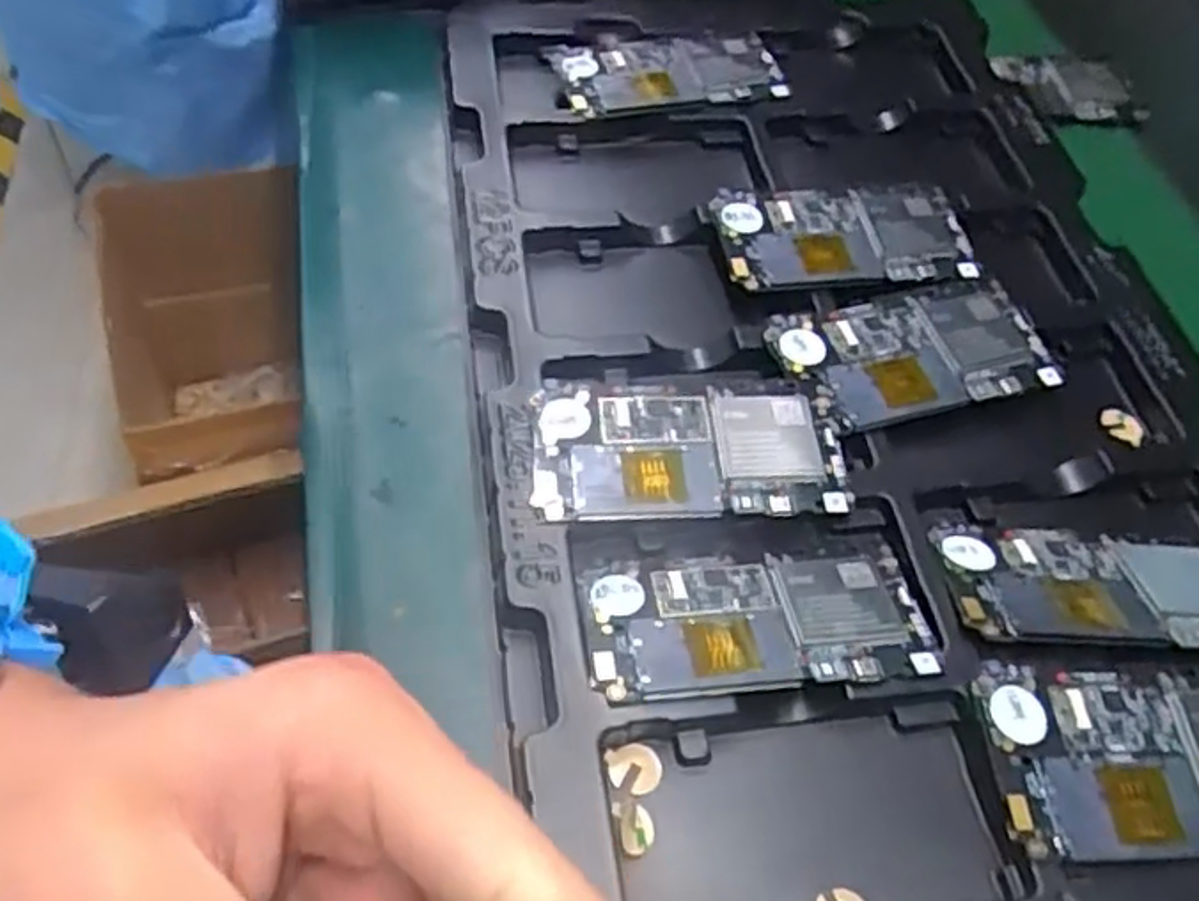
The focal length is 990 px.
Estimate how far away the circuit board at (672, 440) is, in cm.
41.0
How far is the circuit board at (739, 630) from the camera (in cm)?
36.3
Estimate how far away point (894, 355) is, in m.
0.448
